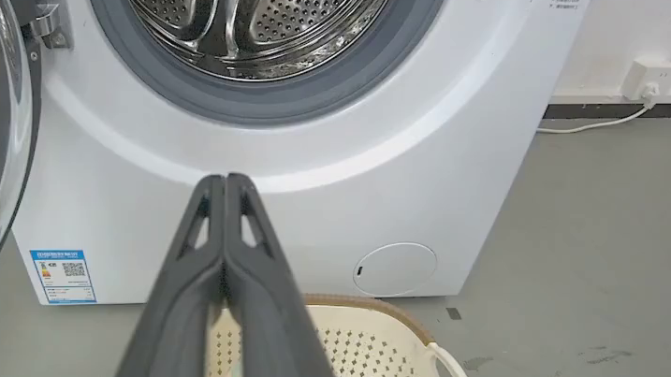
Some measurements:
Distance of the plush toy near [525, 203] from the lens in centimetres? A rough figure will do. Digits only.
plush toy not found
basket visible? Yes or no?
yes
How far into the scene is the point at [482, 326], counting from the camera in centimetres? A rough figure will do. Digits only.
73
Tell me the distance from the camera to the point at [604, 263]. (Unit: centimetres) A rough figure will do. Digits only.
87
